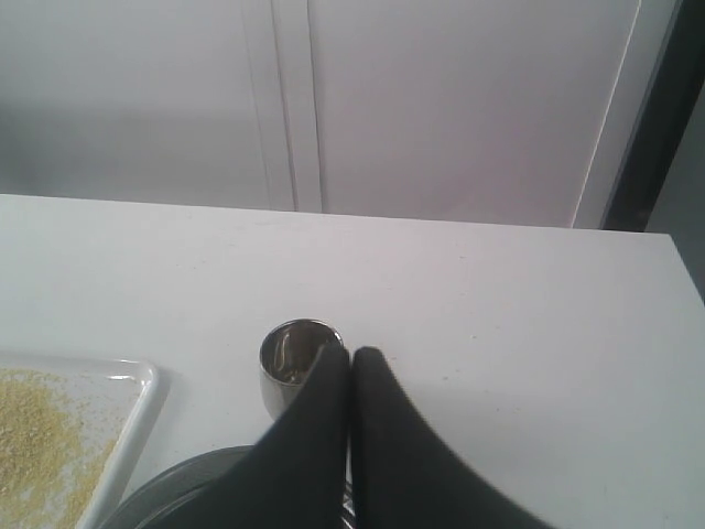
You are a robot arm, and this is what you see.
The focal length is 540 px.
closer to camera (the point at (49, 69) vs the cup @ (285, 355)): The cup @ (285, 355)
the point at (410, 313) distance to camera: 58.3 centimetres
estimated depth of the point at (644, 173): 105.0 centimetres
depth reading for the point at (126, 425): 48.6 centimetres
